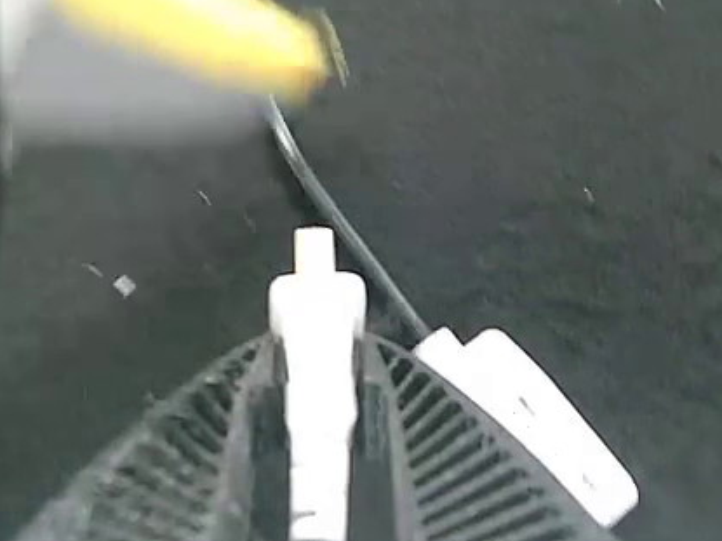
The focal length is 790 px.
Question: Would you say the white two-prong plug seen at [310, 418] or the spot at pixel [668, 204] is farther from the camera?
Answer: The spot at pixel [668, 204].

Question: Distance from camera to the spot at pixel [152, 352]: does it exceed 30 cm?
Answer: No.

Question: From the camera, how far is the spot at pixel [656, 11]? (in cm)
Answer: 24.5 cm.

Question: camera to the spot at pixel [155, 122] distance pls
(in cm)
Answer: 21.5 cm.

